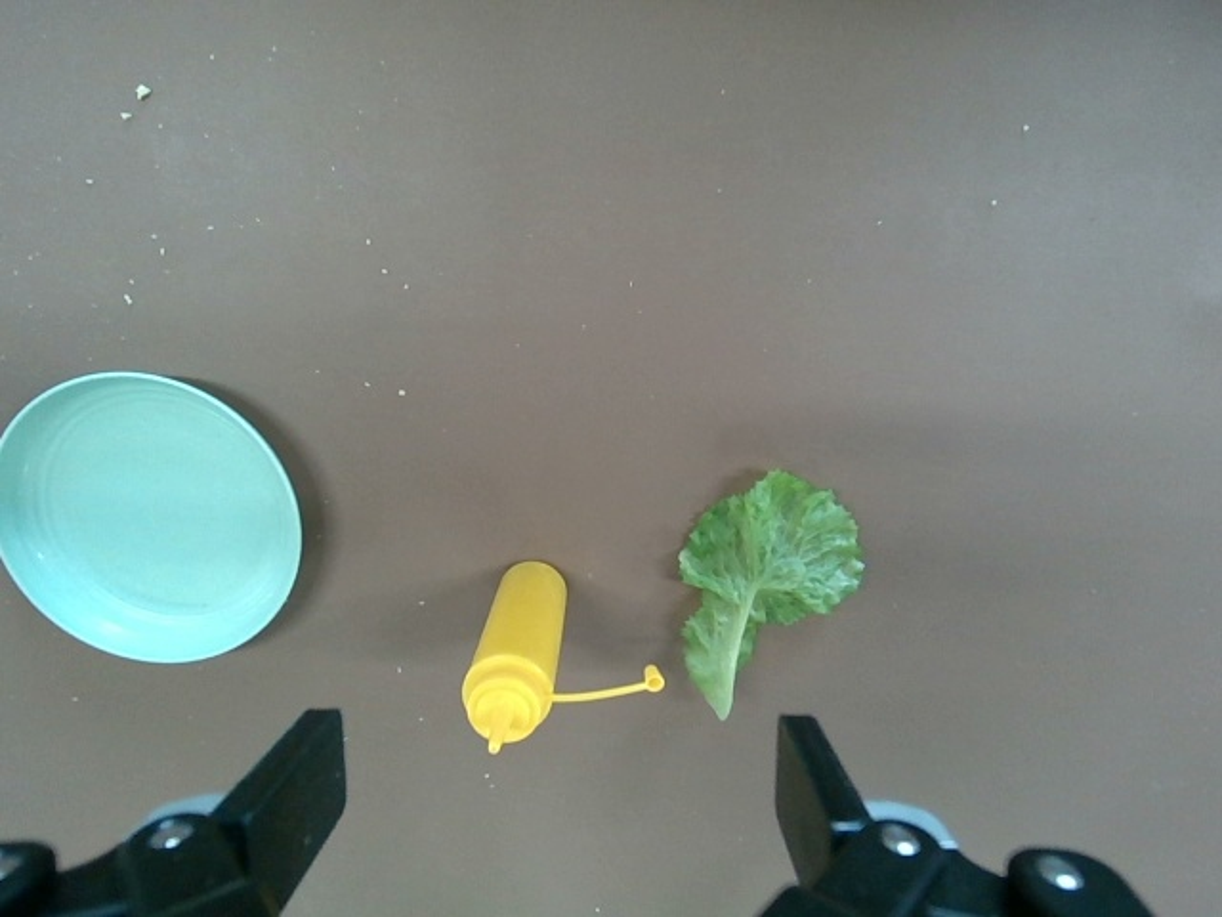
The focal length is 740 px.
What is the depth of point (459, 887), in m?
0.583
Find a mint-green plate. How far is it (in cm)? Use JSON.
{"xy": [149, 520], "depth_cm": 49.7}
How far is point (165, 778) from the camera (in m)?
0.553
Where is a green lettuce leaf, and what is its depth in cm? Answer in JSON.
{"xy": [770, 554], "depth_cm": 49.5}
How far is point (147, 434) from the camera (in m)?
0.480
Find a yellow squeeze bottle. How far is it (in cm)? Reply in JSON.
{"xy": [510, 696], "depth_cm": 37.2}
